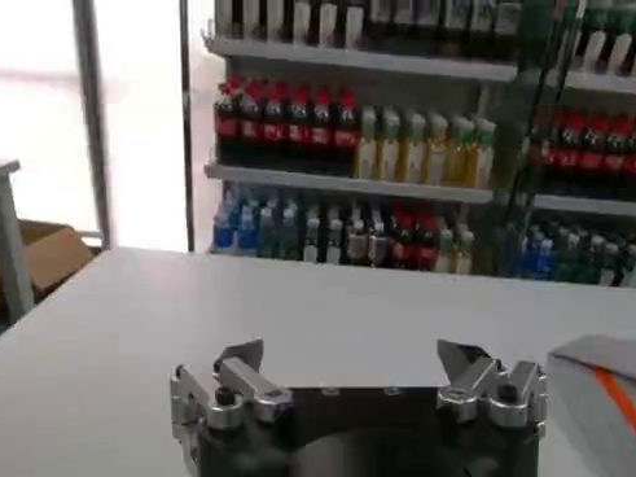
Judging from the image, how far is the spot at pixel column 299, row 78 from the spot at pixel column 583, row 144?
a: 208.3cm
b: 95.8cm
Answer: b: 95.8cm
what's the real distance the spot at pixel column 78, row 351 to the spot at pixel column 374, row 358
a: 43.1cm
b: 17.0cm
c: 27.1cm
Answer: c: 27.1cm
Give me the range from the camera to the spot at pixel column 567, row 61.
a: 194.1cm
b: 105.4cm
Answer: b: 105.4cm
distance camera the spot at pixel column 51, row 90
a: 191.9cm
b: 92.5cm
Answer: a: 191.9cm
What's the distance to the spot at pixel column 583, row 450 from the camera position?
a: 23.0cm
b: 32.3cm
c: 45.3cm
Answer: b: 32.3cm
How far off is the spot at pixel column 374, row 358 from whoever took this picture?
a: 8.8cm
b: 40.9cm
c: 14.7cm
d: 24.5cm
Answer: b: 40.9cm
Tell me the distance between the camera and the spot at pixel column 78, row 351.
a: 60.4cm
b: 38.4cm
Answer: b: 38.4cm
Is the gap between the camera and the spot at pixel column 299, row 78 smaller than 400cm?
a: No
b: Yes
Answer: b: Yes
